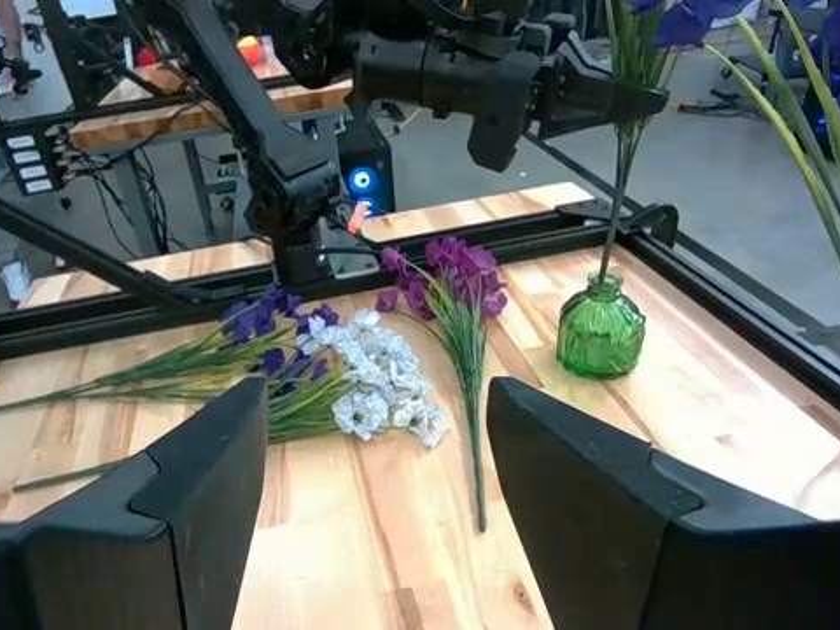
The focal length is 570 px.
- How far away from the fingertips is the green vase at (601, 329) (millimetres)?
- 400 mm.
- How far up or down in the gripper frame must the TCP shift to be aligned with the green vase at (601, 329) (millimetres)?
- 121 mm down.
